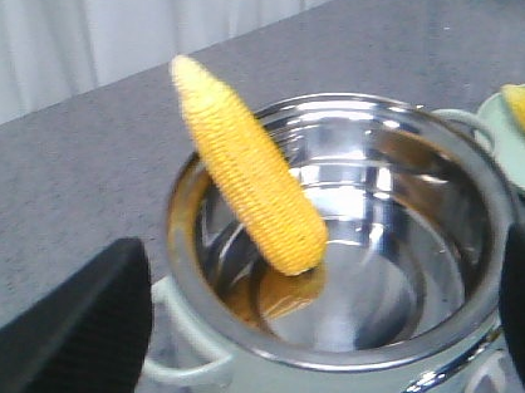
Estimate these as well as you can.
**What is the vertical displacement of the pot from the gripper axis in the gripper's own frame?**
down: 24.0 centimetres

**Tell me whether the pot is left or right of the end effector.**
right

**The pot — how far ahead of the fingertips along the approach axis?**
28.2 centimetres

